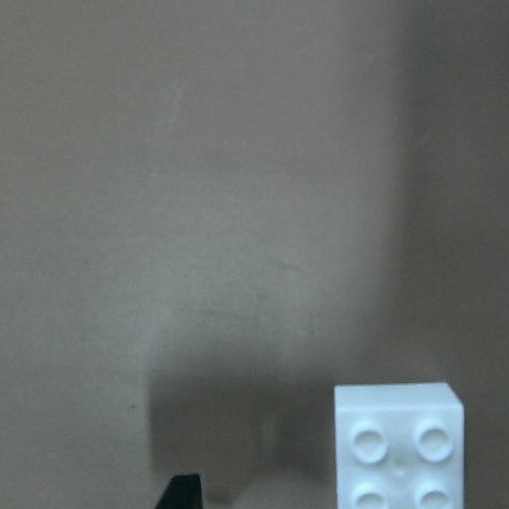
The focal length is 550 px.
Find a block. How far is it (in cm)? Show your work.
Pixel: (400, 432)
Edges: (336, 457), (463, 453)
Size in pixels = √((463 − 336)² + (457 − 453)²) = 127 px
True size ≈ 3.2 cm
Distance from the camera = focal length × true size / size in pixels = 550 × 3.2 / 127 = 13.9 cm
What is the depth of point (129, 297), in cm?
15.4
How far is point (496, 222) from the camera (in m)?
0.152
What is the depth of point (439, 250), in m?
0.153
